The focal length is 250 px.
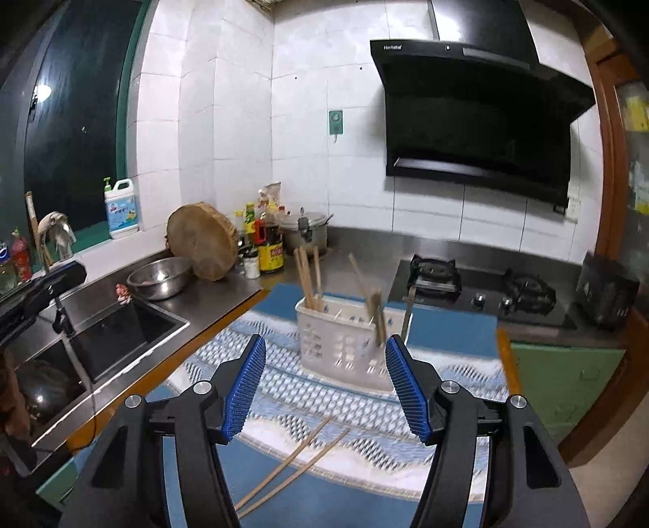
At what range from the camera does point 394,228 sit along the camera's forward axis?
114.4 centimetres

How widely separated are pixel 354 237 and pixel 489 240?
66.6 cm

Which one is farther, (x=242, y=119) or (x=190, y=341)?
(x=242, y=119)

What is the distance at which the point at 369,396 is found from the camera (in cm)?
41.2

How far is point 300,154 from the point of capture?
3.860ft

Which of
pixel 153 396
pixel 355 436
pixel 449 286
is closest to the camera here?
pixel 355 436

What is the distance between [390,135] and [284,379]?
0.99 metres

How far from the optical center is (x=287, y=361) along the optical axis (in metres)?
0.50

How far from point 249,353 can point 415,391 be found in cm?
6.7

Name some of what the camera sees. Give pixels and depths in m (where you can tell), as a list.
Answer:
- white slotted utensil holder (345, 345): 0.402 m
- sink (118, 337): 0.558 m
- steel bowl (158, 278)
- gas hob (479, 288)
- round wooden board (202, 241): 0.865 m
- blue patterned mat (283, 390): 0.433 m

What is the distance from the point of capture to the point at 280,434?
0.34 metres

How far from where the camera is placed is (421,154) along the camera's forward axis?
91.5 centimetres

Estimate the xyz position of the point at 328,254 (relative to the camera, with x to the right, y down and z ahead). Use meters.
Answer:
(0.025, -0.104, 1.201)

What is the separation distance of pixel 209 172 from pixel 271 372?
0.85m

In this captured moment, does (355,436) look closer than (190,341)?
Yes

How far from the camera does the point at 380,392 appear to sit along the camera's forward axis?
41.2 centimetres

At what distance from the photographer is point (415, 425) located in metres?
0.07

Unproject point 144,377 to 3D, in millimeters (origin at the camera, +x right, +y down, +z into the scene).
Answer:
(-409, 232, 429)
